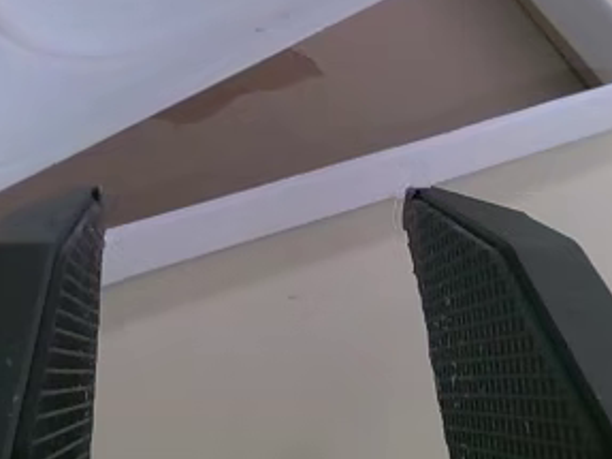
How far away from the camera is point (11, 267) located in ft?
0.237

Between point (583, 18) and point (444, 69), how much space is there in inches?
1.57

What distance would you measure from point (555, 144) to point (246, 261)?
3.20 inches

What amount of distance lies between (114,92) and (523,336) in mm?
105

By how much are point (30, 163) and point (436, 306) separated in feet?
0.289

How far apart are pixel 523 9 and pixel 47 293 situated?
7.59 inches

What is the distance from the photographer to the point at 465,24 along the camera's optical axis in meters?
0.226

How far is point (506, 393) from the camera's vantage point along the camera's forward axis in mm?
78

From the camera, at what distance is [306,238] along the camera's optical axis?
0.595 feet

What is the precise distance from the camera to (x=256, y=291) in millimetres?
172

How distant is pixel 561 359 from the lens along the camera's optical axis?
0.229 feet

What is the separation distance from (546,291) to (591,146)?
0.145 metres

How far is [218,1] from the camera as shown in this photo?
0.538ft

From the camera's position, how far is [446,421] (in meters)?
0.094

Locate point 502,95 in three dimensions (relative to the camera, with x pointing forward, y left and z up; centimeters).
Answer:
(21.4, -4.8, 3.3)

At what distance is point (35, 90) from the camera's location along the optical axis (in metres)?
0.157

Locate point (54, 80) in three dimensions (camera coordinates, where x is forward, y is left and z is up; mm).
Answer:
(158, 49, 29)

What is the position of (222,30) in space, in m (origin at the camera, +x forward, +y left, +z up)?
(0.161, 0.016, 0.039)
